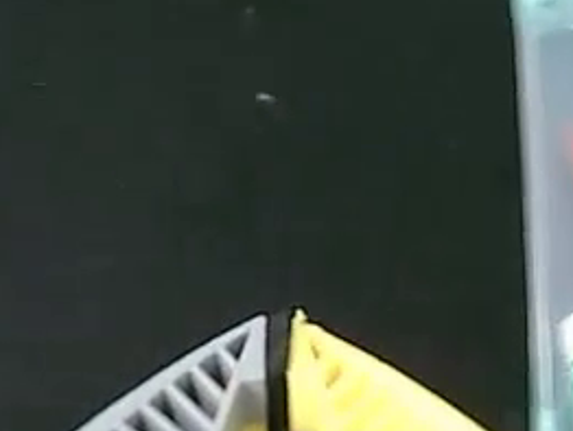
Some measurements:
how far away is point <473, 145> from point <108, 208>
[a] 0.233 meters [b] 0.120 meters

b

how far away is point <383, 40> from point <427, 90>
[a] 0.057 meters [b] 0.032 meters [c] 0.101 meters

b

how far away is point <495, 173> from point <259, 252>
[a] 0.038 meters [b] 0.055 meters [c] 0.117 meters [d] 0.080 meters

d

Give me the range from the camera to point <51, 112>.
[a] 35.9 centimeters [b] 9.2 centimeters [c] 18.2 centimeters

a

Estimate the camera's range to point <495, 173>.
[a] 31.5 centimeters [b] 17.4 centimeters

a

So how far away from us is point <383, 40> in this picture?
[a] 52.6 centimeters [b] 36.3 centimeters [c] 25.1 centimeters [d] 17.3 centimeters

b

